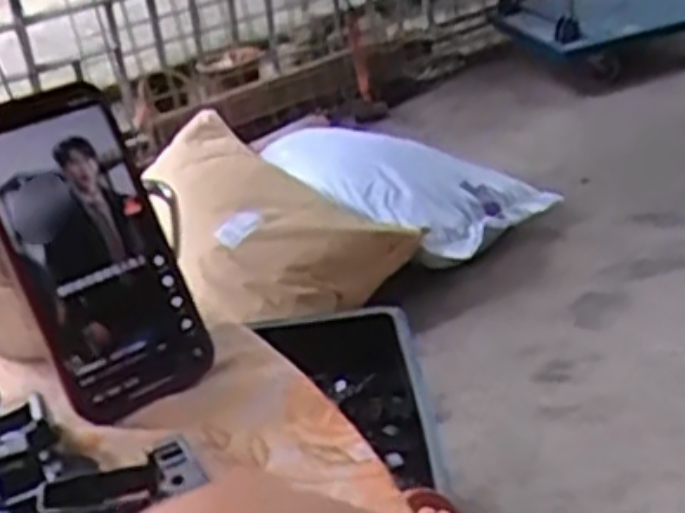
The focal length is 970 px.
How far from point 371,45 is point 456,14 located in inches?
7.41

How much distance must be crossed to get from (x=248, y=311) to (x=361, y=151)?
290 mm

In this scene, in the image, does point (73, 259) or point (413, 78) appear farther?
point (413, 78)

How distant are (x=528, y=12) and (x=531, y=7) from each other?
0.02 meters

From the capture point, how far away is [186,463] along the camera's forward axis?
1.331 ft

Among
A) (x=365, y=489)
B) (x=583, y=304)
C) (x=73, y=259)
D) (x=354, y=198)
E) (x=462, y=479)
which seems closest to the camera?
(x=365, y=489)

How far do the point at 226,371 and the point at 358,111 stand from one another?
45.94 inches

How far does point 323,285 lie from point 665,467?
580 mm

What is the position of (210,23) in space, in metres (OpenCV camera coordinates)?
(-0.231, -0.410, 1.700)

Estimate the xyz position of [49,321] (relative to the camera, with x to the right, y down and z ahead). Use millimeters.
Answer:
(-135, 30, 446)

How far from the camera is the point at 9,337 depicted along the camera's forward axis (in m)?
0.50

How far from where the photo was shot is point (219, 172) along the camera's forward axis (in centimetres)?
153.3

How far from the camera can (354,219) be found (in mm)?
1501

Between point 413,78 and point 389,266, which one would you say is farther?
point 413,78

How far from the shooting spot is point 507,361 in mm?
1498

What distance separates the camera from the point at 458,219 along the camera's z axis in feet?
4.64

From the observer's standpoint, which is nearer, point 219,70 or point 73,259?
point 73,259

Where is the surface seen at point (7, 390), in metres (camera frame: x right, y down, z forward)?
(-0.169, 0.068, 0.488)

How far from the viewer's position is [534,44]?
1.37 metres

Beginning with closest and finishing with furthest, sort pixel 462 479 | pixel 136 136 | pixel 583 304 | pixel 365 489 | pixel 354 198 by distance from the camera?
pixel 365 489, pixel 462 479, pixel 354 198, pixel 583 304, pixel 136 136

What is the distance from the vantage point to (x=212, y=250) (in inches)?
55.66

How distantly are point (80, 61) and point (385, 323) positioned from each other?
36.85 inches

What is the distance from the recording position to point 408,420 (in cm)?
112.6
